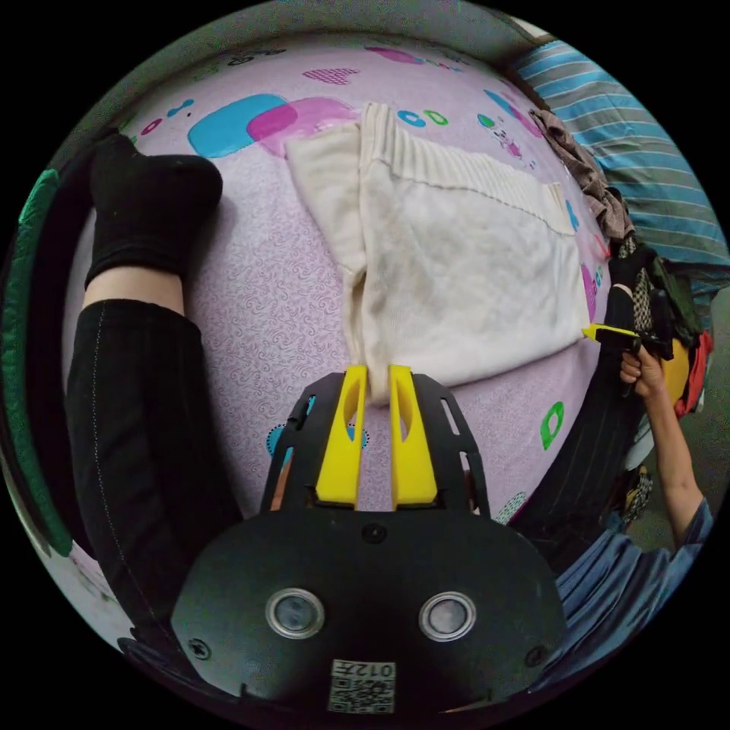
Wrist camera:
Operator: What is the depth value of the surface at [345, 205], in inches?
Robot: 5.9 in or so.
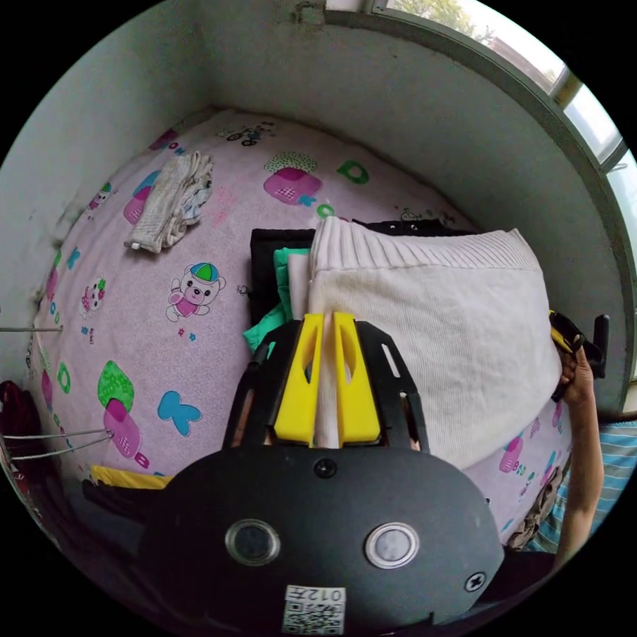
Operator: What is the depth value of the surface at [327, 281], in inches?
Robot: 6.7 in or so.
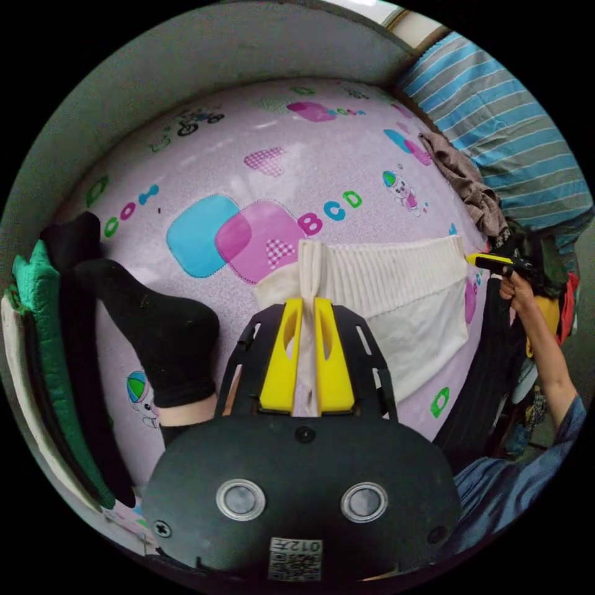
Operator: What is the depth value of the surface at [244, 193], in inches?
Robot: 10.0 in or so.
